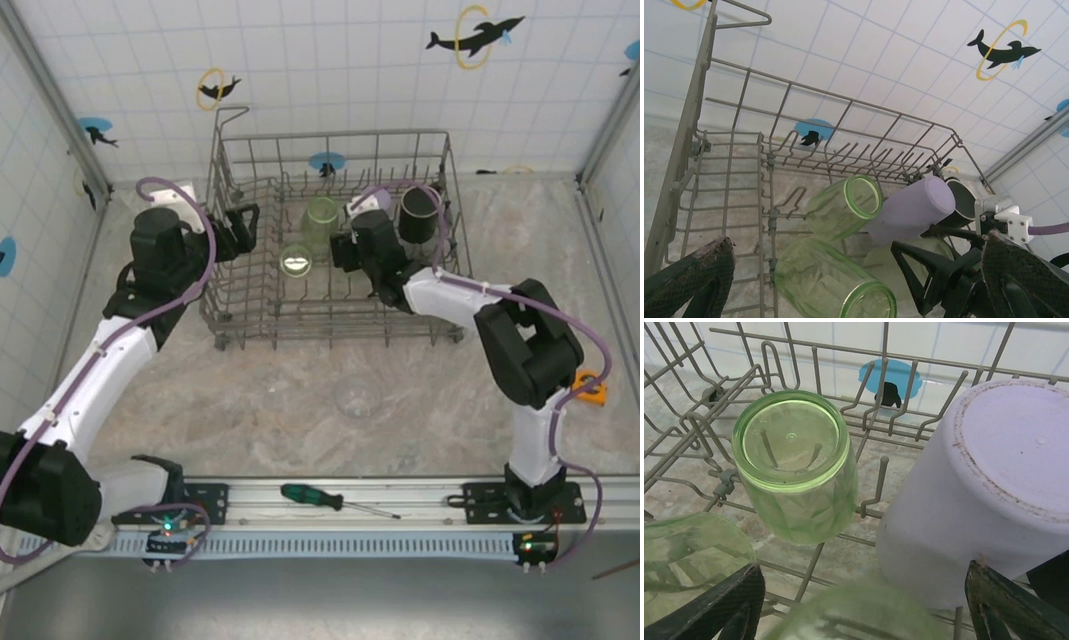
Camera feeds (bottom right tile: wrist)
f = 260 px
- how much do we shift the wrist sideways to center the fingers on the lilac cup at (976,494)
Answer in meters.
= 0.032 to the right
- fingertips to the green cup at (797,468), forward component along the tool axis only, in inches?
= 2.2
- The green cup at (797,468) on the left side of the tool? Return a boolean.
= true
